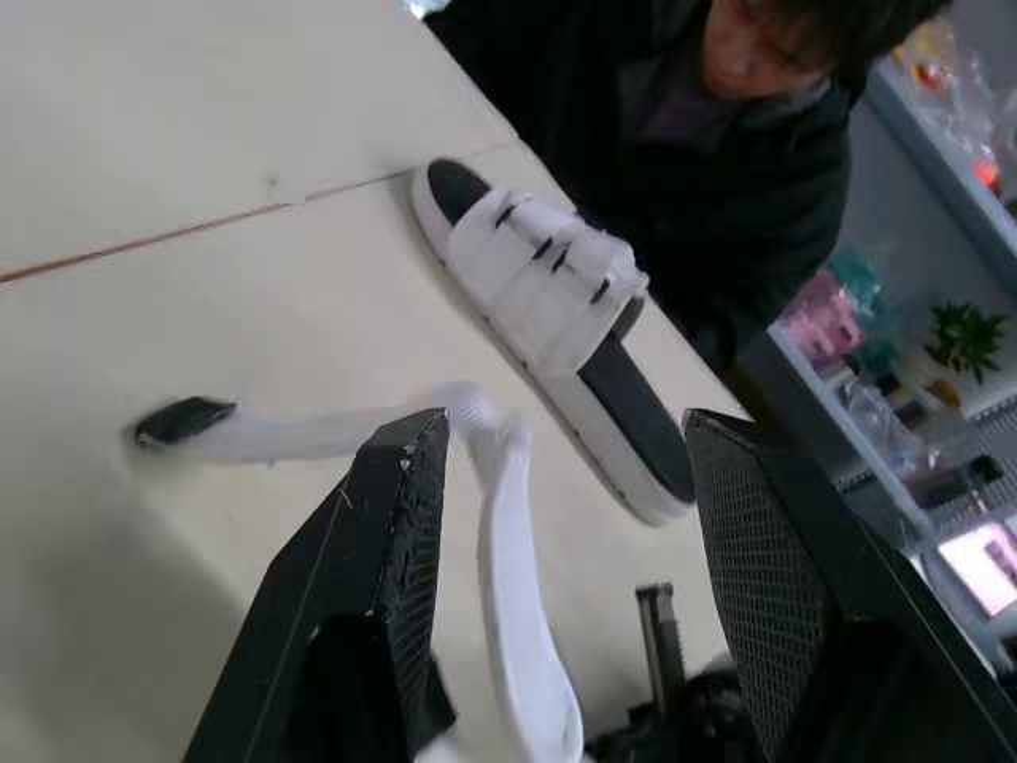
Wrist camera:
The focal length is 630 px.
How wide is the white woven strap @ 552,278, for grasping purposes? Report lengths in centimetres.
Approximately 10.8cm
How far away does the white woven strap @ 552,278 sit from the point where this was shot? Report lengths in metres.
Approximately 0.361m
